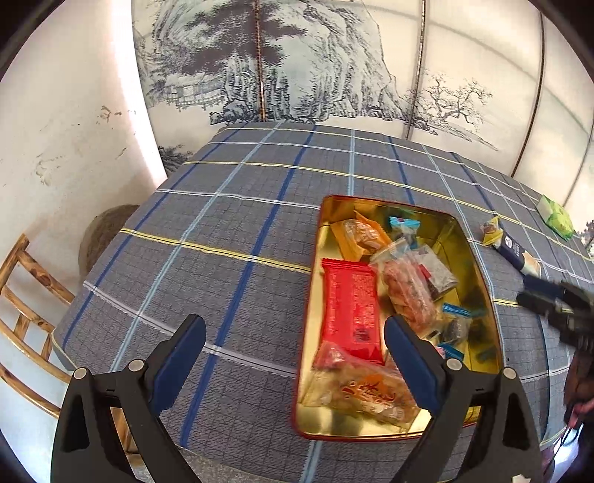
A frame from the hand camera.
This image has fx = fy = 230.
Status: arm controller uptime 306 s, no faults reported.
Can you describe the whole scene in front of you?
A table covered with a grey plaid cloth holds a shiny gold tray filled with packaged snacks, and a couple more packages lie near the right side of the table. Behind it stands a pale screen painted with trees and rocky cliffs, and a wooden chair is at the left. Dark gripper fingers reach in from the bottom, and another dark gripper is at the right edge.
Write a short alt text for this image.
A gold tray of wrapped snacks on a grey and blue plaid tablecloth.
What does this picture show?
It shows a gold tray of packaged snacks on a plaid-covered table, with dark gripper fingers at the bottom and a painted landscape screen behind.
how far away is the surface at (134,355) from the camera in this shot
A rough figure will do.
17 centimeters
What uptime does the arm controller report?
The arm controller reports an uptime of 306 s.
